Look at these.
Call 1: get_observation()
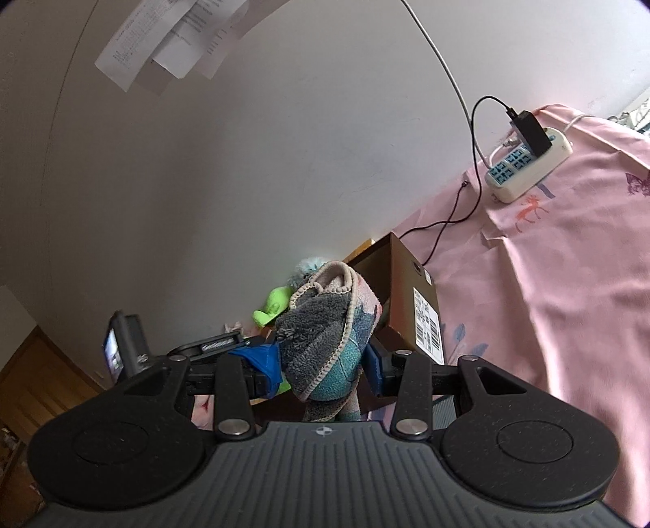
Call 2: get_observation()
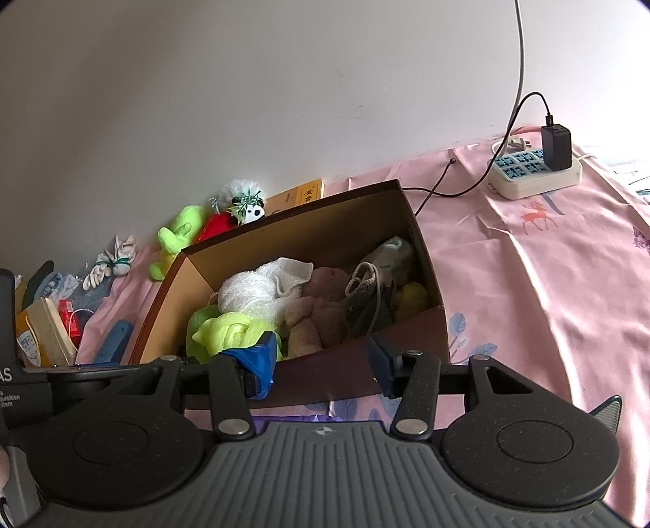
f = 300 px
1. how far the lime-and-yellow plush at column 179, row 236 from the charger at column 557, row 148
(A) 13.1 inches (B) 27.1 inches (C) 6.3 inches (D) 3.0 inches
B
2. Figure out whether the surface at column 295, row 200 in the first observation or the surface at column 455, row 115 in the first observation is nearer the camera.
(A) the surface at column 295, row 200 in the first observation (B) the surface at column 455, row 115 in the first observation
B
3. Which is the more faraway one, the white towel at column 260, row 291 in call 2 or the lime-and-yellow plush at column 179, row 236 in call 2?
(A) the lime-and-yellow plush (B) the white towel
A
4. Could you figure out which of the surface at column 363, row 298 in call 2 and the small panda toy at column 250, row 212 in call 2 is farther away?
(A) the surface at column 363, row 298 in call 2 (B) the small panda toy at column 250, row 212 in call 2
B
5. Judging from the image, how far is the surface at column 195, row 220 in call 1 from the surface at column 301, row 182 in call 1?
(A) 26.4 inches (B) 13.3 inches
B
